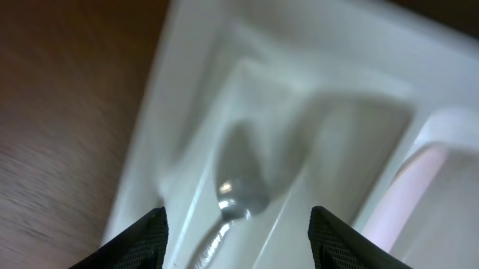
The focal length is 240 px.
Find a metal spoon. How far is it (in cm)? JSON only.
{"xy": [242, 190], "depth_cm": 14.7}
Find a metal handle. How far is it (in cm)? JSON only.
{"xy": [206, 249], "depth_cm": 15.9}
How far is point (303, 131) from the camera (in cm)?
13.8
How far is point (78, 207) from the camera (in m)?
0.153
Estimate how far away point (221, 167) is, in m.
0.144
